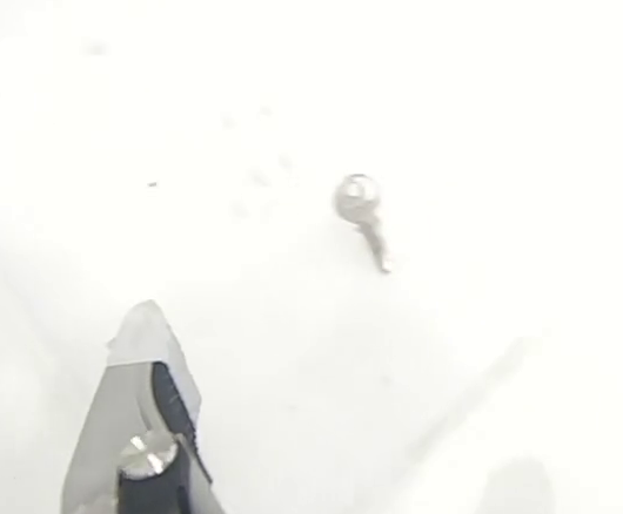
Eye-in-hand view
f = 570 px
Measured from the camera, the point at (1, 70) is 24.0cm away.
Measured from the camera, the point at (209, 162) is 22.9cm away.
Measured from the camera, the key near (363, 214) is 21.7cm away.
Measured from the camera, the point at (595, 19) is 30.6cm away.
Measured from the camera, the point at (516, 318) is 21.0cm away.
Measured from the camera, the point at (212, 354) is 19.4cm away.
